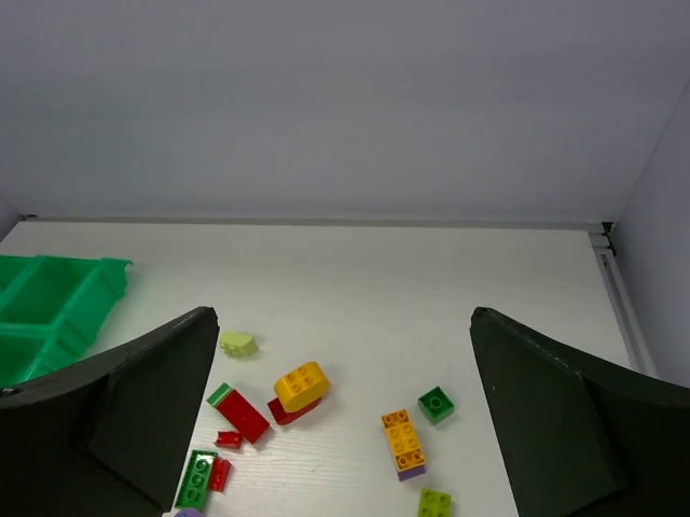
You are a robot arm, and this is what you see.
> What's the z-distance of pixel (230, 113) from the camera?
I'd estimate 652 millimeters.
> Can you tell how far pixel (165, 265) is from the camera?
744 millimeters or so.
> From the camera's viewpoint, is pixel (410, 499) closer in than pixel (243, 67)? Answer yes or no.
Yes.
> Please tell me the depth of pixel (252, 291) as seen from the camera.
I'd say 683 millimeters.
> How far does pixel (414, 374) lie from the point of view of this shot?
Approximately 558 millimeters.
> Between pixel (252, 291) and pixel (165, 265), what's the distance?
~182 millimeters
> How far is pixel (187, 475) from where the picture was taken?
Around 495 millimeters.
